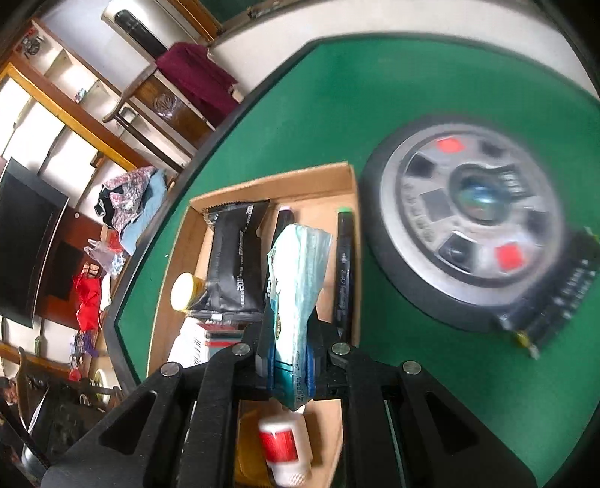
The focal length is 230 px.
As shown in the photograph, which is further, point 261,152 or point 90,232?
point 90,232

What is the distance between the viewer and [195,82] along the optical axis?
2.321 ft

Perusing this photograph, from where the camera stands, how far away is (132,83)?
1.977 ft

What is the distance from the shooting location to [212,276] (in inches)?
6.86

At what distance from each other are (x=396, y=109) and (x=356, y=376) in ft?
0.886

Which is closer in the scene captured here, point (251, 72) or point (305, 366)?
point (305, 366)

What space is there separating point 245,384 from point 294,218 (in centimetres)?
16.4

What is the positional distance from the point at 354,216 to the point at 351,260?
0.102ft

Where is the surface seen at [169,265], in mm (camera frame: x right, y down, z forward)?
(-132, 19, 235)

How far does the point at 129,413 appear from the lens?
0.042 m

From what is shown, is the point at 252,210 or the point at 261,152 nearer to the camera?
the point at 252,210

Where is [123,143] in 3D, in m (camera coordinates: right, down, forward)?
(-1.184, -0.742, 1.237)

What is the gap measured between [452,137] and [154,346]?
368 millimetres

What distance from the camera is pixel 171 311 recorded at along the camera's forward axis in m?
0.224

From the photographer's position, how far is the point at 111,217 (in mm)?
1213

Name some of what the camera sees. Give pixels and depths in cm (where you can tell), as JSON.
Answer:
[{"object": "green felt table", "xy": [375, 94], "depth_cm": 24.0}, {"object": "light-blue tissue pack", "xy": [300, 270], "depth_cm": 8.9}, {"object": "small red-labelled bottle", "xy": [285, 451]}]

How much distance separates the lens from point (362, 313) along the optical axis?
0.154 meters

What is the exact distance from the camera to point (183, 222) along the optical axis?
0.834 feet
